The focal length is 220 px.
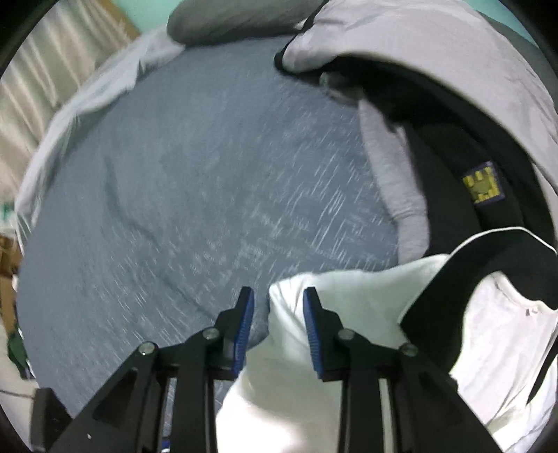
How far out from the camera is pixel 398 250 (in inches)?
5.71

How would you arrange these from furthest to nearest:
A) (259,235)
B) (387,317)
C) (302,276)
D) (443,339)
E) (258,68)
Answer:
(258,68) > (259,235) > (302,276) > (387,317) > (443,339)

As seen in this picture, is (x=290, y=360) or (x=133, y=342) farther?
(x=133, y=342)

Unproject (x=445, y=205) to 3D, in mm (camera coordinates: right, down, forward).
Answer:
(128, -26, 124)

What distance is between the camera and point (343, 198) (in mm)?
172

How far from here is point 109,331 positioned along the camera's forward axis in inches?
6.93

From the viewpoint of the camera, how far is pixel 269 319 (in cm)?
14.9

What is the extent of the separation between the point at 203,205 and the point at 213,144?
0.09 m

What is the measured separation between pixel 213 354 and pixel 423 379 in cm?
8.1

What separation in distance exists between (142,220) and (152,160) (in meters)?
0.10

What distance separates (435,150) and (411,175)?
35 millimetres

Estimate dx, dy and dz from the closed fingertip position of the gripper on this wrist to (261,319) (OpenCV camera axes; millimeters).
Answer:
(-14, 24, 23)

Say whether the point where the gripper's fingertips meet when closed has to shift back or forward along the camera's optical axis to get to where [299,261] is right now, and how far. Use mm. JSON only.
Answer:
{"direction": "forward", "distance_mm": 33}

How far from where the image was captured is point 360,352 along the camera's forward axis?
0.221 feet

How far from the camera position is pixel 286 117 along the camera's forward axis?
0.748ft

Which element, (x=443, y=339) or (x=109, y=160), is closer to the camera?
(x=443, y=339)

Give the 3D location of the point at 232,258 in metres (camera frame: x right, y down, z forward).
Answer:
(-0.039, 0.016, 0.176)

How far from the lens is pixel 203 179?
0.22m

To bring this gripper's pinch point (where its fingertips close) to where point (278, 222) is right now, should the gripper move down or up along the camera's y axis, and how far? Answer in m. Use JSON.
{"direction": "up", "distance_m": 0.050}

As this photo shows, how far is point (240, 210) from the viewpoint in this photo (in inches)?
7.54

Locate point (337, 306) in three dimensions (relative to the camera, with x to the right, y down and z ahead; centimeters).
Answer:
(4.0, 4.6, 13.5)

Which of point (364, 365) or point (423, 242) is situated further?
point (423, 242)

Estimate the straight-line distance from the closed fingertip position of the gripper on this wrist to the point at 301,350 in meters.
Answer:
0.04

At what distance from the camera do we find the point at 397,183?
15.3cm

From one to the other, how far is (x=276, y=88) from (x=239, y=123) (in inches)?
3.61

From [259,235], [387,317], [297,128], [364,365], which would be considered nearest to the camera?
[364,365]

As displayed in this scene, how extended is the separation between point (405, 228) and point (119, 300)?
0.29 meters
